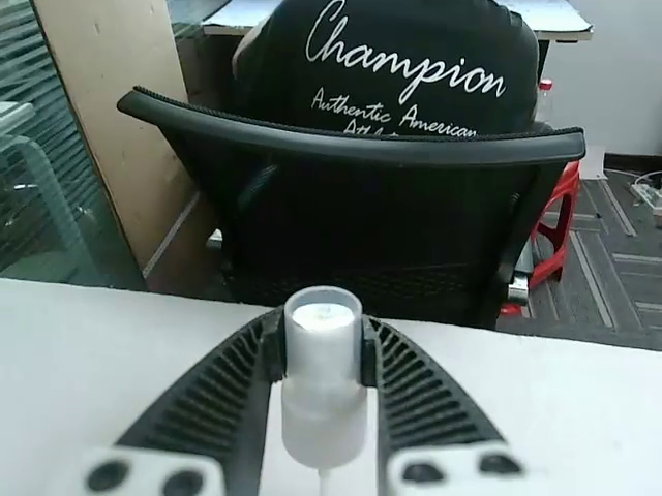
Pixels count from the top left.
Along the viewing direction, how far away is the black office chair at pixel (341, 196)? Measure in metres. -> 0.523 metres
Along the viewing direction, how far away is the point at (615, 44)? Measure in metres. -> 1.528 metres
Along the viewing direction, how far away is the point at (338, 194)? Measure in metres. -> 0.520 metres
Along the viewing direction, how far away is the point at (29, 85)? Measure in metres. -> 0.980 metres
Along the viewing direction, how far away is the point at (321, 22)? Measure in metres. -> 0.614 metres
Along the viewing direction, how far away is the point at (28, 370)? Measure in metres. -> 0.456 metres
